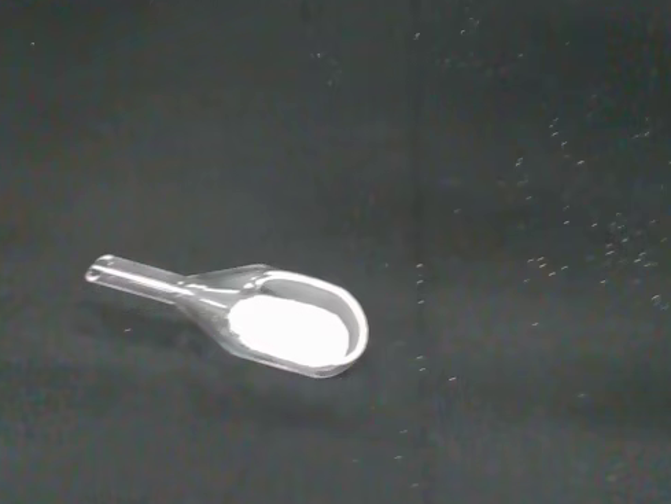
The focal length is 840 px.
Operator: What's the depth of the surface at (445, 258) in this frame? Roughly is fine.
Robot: About 362 mm
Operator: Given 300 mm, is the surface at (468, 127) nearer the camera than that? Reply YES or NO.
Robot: NO
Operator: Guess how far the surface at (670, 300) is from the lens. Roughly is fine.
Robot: About 372 mm
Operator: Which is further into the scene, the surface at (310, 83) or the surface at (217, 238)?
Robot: The surface at (310, 83)
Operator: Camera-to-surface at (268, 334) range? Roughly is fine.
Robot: About 318 mm
